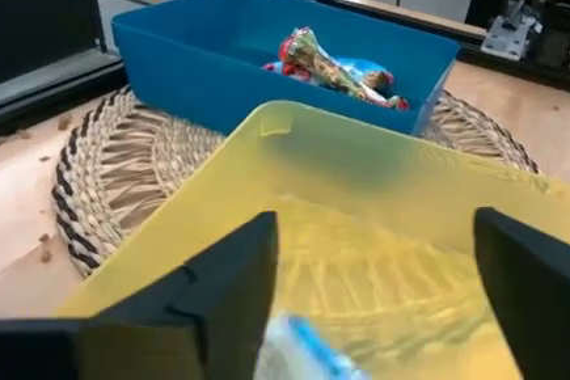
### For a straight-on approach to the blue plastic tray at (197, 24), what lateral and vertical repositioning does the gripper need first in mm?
left by 148 mm; up by 28 mm

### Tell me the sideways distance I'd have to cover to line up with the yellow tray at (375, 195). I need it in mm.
right by 16 mm

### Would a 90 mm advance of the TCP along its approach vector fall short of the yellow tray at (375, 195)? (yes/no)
yes

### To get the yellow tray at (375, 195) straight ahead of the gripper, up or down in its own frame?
down

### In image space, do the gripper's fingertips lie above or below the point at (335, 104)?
below

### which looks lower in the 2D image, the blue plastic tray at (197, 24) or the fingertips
the fingertips

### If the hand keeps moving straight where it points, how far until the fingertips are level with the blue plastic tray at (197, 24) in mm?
roughly 342 mm

